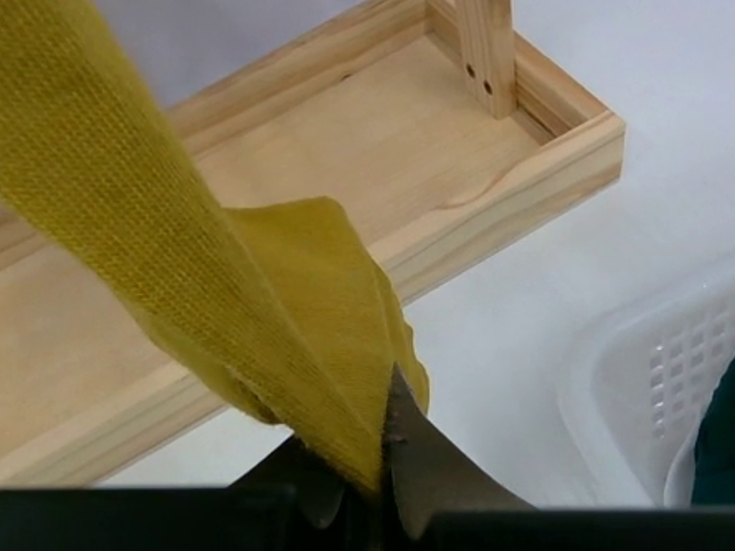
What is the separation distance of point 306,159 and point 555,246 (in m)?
0.204

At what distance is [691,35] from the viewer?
0.488 metres

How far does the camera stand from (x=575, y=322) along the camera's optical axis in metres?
0.379

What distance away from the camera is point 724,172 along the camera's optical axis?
0.412 metres

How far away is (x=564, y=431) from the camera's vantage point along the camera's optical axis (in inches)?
13.57

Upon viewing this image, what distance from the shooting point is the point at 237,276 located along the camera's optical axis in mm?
76

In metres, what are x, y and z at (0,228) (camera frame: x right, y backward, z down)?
(-0.285, -0.500, -0.036)

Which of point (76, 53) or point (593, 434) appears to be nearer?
point (76, 53)

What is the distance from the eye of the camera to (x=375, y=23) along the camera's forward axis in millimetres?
526

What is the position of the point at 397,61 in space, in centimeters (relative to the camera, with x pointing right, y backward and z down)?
(2.5, -54.3, -17.8)

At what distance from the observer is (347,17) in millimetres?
519

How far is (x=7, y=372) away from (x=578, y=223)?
411 mm

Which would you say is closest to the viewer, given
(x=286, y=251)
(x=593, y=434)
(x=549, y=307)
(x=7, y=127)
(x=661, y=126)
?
(x=7, y=127)

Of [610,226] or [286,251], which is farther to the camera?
[610,226]

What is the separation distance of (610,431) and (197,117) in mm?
398

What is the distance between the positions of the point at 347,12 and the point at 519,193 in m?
0.234

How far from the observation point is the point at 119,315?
0.461 metres

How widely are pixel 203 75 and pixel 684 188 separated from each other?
421mm

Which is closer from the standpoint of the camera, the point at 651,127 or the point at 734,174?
the point at 734,174

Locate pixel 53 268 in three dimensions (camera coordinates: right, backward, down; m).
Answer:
(-0.247, -0.506, -0.006)

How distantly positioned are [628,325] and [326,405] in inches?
8.02

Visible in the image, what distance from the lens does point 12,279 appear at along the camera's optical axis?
0.510 meters

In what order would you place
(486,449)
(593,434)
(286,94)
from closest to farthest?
(593,434)
(486,449)
(286,94)
